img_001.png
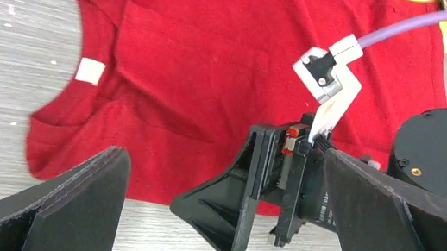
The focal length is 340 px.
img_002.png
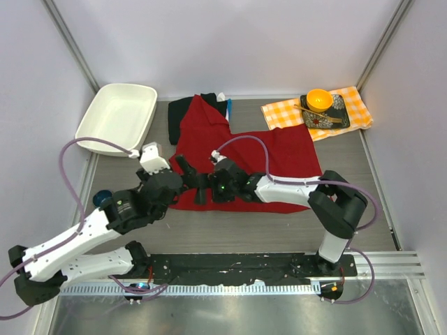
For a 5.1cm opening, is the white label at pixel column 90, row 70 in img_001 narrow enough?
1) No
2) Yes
2
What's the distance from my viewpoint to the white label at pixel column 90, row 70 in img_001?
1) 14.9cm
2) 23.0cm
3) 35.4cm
3
